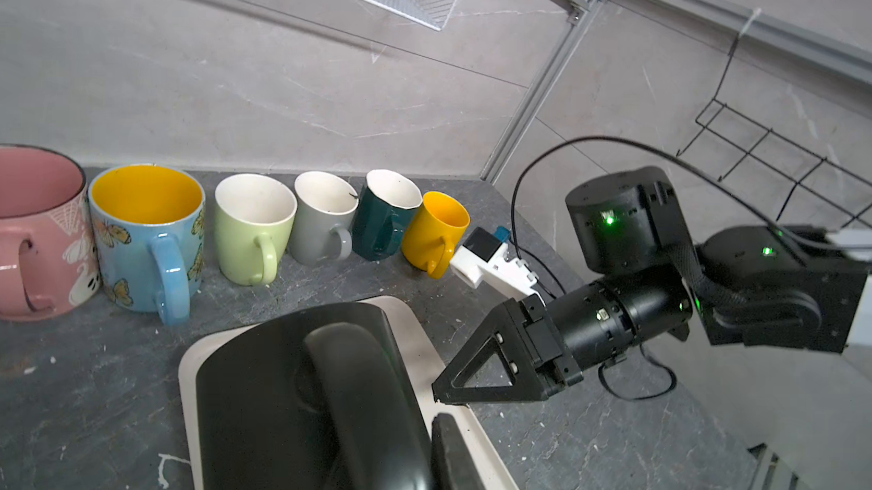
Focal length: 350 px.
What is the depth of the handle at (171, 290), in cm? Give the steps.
Actual size ≈ 7.6 cm
Edges: (164, 233), (176, 324)
Size in the image = sqrt((176 - 164)^2 + (324 - 233)^2) = 92 px
Distance = focal length * actual size / size in the image = 350 * 7.6 / 92 = 28.9 cm
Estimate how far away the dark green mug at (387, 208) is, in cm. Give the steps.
Actual size ≈ 12.5 cm
Edges: (373, 260), (398, 174)
Size in the image = sqrt((398 - 373)^2 + (260 - 174)^2) = 90 px
Distance = focal length * actual size / size in the image = 350 * 12.5 / 90 = 48.6 cm
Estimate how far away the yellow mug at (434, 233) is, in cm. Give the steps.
Actual size ≈ 11.7 cm
Edges: (418, 267), (452, 198)
Size in the image = sqrt((452 - 418)^2 + (267 - 198)^2) = 77 px
Distance = focal length * actual size / size in the image = 350 * 11.7 / 77 = 53.2 cm
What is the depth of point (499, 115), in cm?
85.8
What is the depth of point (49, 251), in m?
0.27
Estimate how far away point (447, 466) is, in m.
0.07
